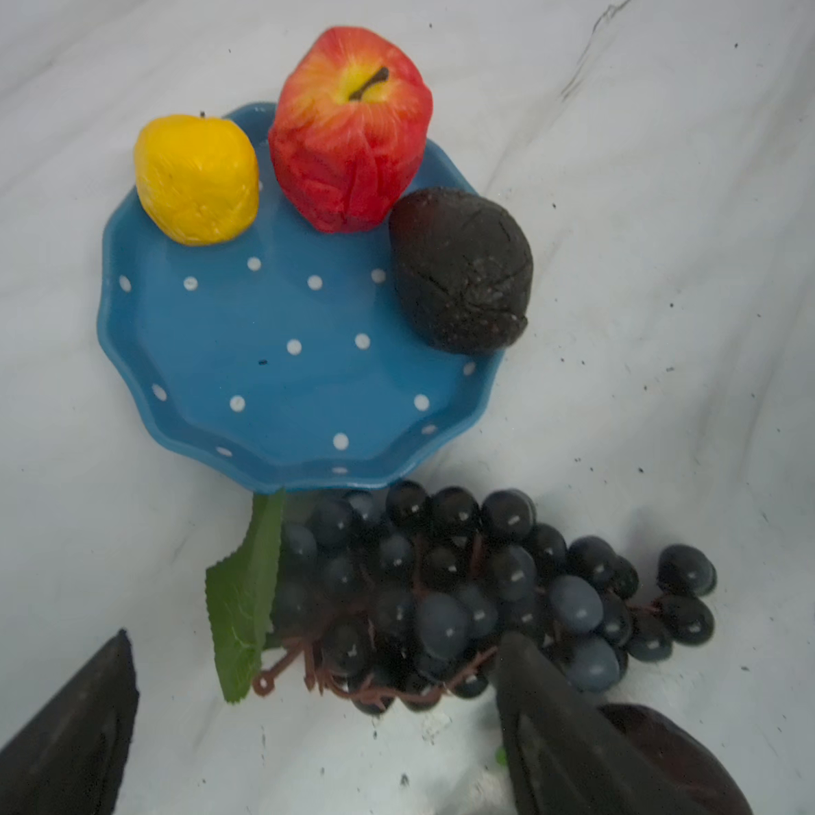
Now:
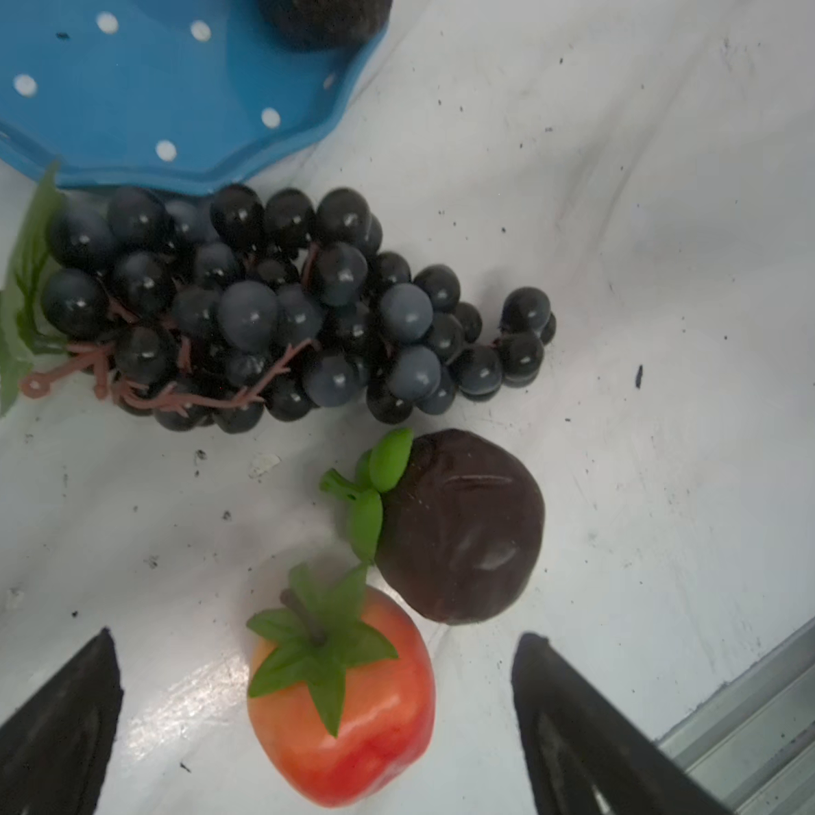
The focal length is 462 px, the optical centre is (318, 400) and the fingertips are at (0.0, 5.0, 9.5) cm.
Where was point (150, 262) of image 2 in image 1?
[346, 562]
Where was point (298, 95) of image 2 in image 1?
[442, 381]
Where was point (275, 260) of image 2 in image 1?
[444, 546]
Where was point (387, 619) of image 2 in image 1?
out of view
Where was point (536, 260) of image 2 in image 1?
[680, 496]
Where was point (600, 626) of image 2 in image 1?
out of view
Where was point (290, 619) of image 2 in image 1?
out of view
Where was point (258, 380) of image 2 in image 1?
[449, 677]
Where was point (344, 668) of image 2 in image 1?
out of view
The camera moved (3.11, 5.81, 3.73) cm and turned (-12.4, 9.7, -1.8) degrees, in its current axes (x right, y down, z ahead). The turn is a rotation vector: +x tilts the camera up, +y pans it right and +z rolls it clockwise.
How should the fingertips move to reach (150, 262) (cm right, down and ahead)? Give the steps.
In image 1: (346, 562)
Lens distortion: small, but non-square pixels can throw off triangulation
Depth by eye ~ 14.1 cm
Right of the camera ~ -5.1 cm
Down from the camera ~ -4.0 cm
Offset = (right, down, depth) - fingertips = (-5.1, -4.0, 14.1) - (0.0, 5.0, 9.5) = (-5.1, -9.0, 4.6) cm
Would the fingertips close on that exact spot? no
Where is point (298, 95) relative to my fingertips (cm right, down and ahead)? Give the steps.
In image 1: (442, 381)
Lens distortion: small, but non-square pixels can throw off triangulation
Depth by eye ~ 18.4 cm
Right of the camera ~ -0.8 cm
Down from the camera ~ -11.4 cm
Offset = (right, down, depth) - fingertips = (-0.8, -11.4, 18.4) - (0.0, 5.0, 9.5) = (-0.8, -16.4, 8.9) cm
Would the fingertips close on that exact spot? no
